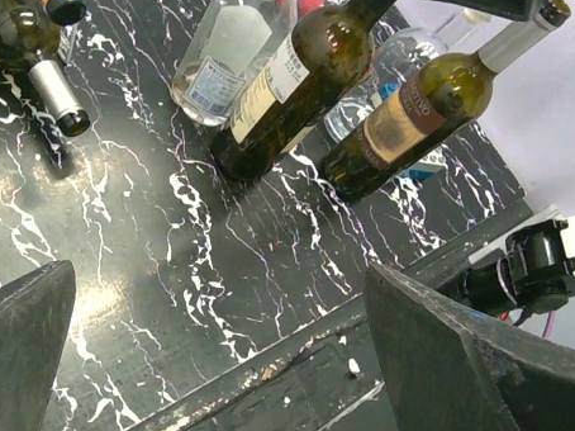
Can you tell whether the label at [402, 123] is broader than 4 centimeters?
Yes
